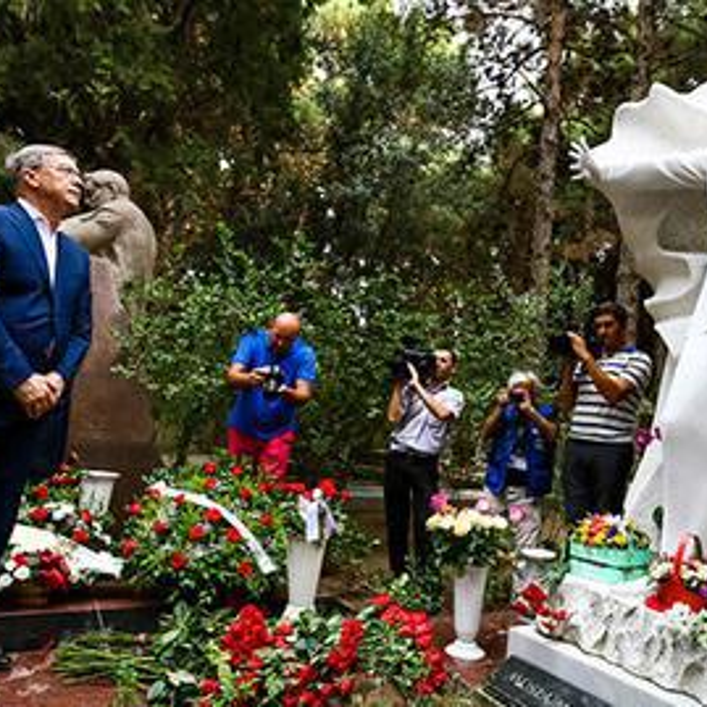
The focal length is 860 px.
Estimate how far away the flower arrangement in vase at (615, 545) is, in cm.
355.3
